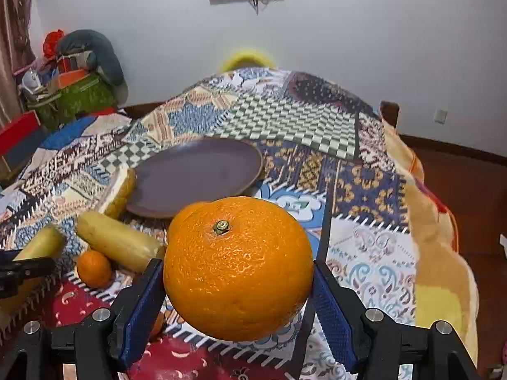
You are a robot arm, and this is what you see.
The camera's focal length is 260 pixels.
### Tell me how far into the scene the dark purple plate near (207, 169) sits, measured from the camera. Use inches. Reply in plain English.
The dark purple plate near (207, 169) is at a depth of 14.1 in.

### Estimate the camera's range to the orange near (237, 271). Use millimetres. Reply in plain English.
Relative to the camera, the orange near (237, 271) sits at a depth of 85 mm.

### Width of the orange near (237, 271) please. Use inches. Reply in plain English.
For the orange near (237, 271), the width is 2.4 in.

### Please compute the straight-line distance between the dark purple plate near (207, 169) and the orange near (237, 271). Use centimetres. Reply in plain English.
The estimated distance from the orange near (237, 271) to the dark purple plate near (207, 169) is 28.4 cm.

